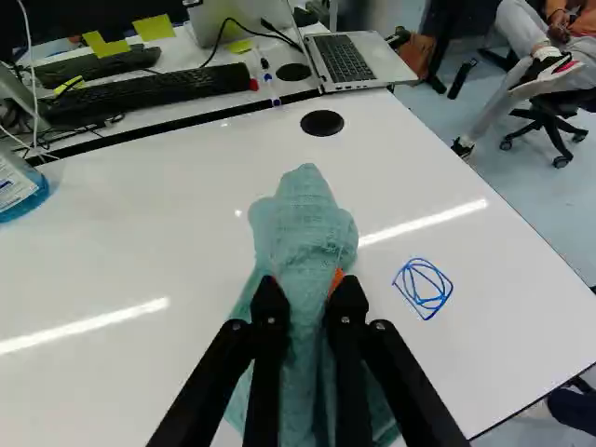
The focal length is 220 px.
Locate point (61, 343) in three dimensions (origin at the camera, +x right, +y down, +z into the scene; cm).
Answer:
(-29.2, 13.3, 25.4)

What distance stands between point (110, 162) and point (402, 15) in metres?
2.299

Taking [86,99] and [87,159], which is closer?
[87,159]

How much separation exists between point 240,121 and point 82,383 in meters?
0.478

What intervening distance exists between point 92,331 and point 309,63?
0.620 metres

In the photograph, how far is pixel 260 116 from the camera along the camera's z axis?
479 millimetres

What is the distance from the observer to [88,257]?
31.4cm

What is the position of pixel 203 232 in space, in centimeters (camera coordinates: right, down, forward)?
(-15.4, 0.1, 33.1)

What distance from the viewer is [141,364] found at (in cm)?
24.1

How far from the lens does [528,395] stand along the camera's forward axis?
0.214 m

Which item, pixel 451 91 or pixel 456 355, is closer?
pixel 456 355

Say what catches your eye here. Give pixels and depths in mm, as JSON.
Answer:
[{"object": "open laptop", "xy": [349, 60], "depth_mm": 564}, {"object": "blue scribble", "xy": [424, 288], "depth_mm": 276}, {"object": "keyboard", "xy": [154, 93], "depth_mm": 484}, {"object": "green towel", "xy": [303, 224], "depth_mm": 146}]

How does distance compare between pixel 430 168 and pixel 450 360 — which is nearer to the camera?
pixel 450 360

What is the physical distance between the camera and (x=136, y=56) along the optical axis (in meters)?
0.617

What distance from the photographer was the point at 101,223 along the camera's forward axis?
0.345 meters

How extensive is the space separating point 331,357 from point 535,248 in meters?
0.355

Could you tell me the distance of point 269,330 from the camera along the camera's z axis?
4.70 inches

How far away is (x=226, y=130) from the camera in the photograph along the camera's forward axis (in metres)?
0.459
